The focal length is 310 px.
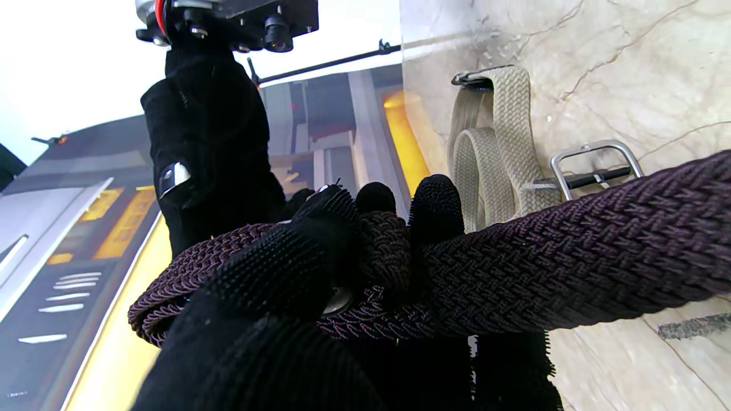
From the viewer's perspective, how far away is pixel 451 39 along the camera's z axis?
1.405ft

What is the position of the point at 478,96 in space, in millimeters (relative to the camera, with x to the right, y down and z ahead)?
(134, -133, 346)

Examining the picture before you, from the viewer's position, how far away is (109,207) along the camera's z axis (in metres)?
0.736

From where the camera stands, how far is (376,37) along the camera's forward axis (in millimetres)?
961

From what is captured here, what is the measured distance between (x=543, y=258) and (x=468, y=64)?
1.236 feet

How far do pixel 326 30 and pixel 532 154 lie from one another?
873 millimetres

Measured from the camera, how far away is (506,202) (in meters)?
0.328

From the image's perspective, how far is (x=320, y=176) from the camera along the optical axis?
2.479 ft

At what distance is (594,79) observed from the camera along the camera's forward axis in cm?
19.8

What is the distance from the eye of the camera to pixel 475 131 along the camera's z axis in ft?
1.145

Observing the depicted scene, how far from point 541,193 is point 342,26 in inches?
35.53

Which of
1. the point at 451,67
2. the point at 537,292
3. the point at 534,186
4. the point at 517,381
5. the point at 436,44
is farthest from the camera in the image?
the point at 436,44

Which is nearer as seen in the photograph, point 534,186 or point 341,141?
point 534,186

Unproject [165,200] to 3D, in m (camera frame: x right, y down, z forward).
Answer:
(-0.117, -0.010, 0.190)

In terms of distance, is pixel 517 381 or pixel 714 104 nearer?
pixel 517 381

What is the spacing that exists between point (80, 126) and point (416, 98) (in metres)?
1.143

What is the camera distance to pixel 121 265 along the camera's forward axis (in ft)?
1.999

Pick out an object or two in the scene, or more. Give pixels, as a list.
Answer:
- beige belt (496, 148)
